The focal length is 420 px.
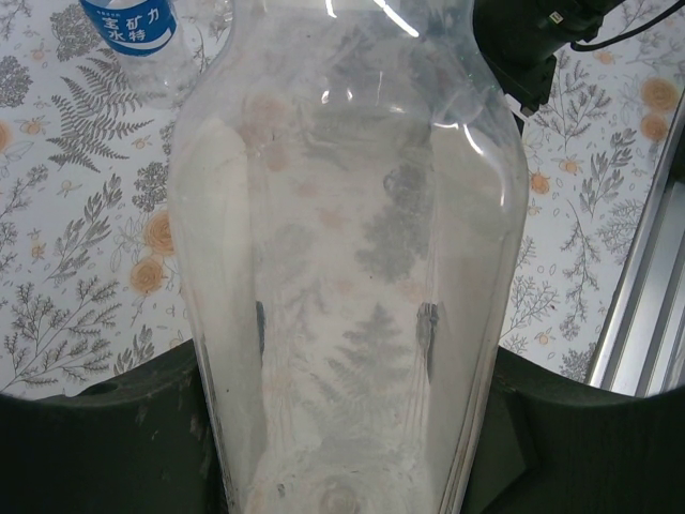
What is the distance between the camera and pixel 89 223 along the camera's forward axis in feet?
1.204

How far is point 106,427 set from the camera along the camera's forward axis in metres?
0.052

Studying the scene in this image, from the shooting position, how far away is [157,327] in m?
0.348

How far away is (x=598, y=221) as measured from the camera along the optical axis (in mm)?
392

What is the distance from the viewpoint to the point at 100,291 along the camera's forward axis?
35.3 cm

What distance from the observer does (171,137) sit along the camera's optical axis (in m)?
0.390

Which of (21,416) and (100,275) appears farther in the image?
(100,275)

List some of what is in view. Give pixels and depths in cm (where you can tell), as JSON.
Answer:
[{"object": "plain clear bottle", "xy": [343, 246]}, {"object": "aluminium rail", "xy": [643, 289], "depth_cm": 37.8}]

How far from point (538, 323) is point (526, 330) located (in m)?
0.014

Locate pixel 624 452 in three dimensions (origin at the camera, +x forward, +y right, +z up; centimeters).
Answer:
(4.3, 2.9, -2.0)

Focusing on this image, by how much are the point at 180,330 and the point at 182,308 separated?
1.8cm

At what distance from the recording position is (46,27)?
41.4cm

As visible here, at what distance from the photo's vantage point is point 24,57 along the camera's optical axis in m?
0.405

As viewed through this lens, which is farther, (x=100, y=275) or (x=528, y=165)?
(x=528, y=165)

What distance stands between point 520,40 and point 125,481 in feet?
1.007

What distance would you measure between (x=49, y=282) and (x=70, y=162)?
112 mm

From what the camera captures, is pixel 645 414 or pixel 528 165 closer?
pixel 645 414

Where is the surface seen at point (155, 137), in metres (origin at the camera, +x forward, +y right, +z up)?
(0.391, -0.171, 0.113)
